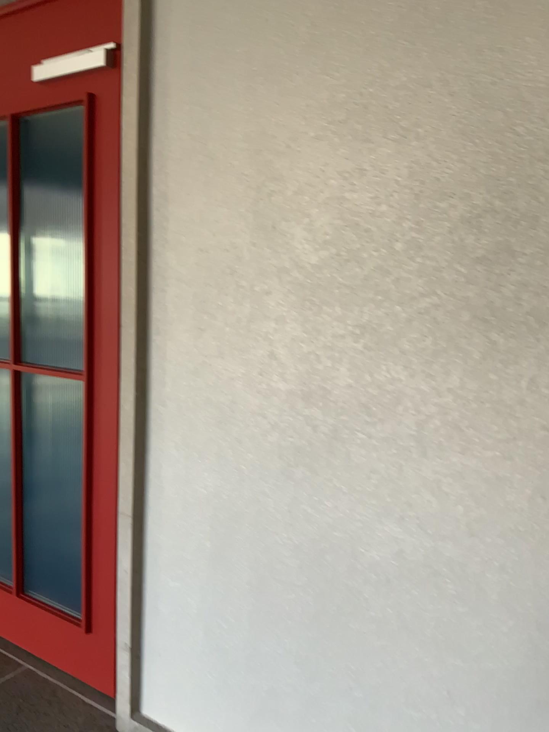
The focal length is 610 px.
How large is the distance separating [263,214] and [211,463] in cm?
69

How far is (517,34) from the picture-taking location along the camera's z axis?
1.21 m

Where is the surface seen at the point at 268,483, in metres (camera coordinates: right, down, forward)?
(-0.02, 0.31, 1.62)

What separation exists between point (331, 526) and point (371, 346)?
1.51 ft

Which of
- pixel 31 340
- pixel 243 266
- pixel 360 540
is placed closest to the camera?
pixel 360 540

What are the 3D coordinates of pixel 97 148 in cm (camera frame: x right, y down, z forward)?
(-56, -67, 192)

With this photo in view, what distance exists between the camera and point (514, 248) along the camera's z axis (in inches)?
49.0

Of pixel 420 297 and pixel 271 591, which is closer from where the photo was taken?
pixel 420 297

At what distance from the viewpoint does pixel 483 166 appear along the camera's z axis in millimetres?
1265

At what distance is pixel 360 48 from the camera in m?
1.39

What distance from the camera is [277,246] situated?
1551 mm

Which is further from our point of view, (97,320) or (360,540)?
(97,320)

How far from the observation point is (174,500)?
5.95ft

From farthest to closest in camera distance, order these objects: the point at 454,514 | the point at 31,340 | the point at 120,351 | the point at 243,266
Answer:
1. the point at 31,340
2. the point at 120,351
3. the point at 243,266
4. the point at 454,514

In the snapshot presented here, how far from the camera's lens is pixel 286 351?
5.12 ft

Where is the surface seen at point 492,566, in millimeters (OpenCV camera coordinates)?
(463, 433, 1316)

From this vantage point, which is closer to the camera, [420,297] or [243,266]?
[420,297]

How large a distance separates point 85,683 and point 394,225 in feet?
6.18

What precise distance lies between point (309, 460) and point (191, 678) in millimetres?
812

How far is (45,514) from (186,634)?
3.09ft

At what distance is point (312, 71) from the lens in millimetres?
1453

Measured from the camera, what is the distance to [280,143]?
4.98 ft

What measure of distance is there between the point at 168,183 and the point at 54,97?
627mm
